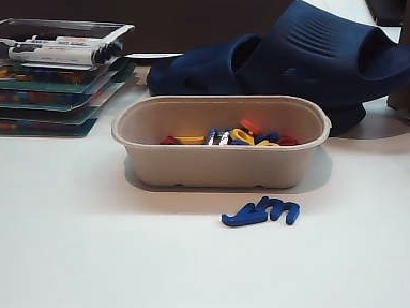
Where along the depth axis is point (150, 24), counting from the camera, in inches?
It's 27.3 inches away.
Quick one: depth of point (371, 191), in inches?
Depth: 16.4 inches.
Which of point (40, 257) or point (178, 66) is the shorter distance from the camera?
Point (40, 257) is nearer.
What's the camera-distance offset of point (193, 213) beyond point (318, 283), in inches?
It's 3.0 inches farther away.
